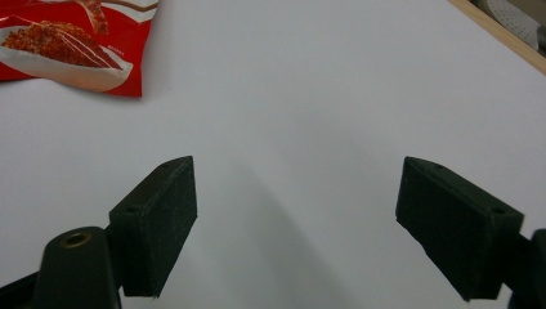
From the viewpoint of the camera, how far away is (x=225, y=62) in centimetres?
20.5

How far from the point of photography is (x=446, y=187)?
7.6 centimetres

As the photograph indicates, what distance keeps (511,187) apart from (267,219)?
18.7 cm

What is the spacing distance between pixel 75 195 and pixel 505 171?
0.938 feet

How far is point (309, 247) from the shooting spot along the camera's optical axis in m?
0.153

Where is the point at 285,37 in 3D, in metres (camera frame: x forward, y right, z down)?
(0.232, 0.011, -0.097)

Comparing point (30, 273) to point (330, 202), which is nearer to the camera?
point (30, 273)

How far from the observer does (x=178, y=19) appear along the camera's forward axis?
0.711 feet

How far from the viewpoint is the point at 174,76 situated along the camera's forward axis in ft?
0.621

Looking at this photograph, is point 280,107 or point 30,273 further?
point 280,107

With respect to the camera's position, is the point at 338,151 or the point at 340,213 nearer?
the point at 340,213

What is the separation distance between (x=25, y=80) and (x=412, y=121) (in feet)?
0.857

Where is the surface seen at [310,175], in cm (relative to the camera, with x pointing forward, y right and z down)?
(17.5, 2.4, 1.4)

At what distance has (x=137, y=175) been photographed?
0.497ft

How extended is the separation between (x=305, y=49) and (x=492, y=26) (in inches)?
11.67

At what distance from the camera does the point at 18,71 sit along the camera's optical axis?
0.527 ft

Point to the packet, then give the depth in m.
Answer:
(71, 52), 0.159 m

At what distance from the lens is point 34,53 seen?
6.24 inches
